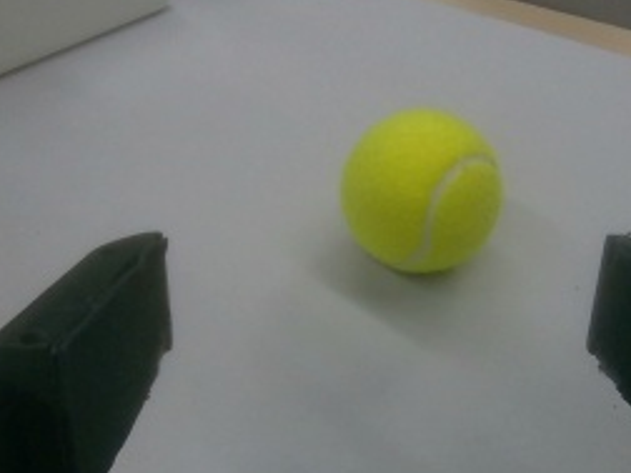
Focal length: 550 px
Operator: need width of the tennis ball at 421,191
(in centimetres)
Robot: 6.3 centimetres
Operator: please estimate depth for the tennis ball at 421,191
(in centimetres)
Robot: 20.2 centimetres
